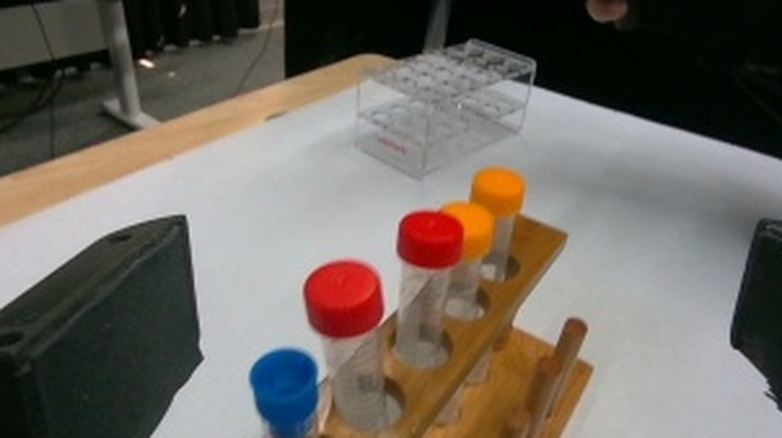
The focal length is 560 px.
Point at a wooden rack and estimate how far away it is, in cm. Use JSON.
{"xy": [539, 377], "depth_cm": 21.4}
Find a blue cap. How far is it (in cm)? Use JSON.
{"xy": [283, 371], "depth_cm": 13.9}
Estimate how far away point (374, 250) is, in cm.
38.5
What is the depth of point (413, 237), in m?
0.17
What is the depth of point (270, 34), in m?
2.69
